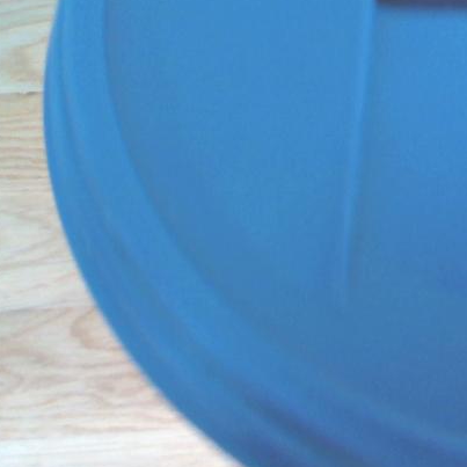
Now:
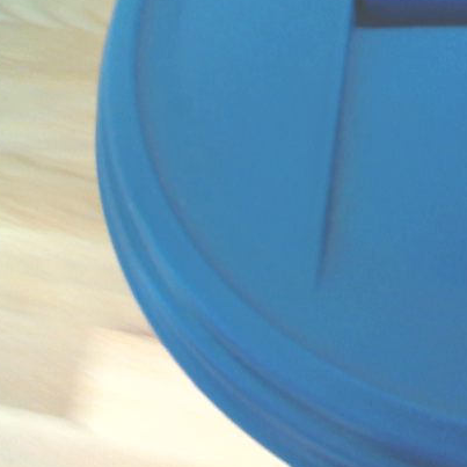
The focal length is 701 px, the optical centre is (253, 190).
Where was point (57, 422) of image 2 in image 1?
out of view
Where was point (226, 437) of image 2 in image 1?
out of view
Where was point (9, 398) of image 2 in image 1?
out of view
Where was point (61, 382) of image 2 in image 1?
out of view
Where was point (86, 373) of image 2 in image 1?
out of view
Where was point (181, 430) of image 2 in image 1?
out of view
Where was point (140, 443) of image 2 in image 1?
out of view
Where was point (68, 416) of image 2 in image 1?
out of view
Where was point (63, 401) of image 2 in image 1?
out of view
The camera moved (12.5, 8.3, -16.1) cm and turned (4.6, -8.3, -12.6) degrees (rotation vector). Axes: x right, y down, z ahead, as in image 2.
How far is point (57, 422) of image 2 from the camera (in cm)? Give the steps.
Match in image 1: out of view, so can't triangulate
Estimated depth ≈ 37.0 cm
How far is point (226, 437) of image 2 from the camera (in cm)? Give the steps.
Match in image 1: out of view, so can't triangulate
Estimated depth ≈ 36.3 cm
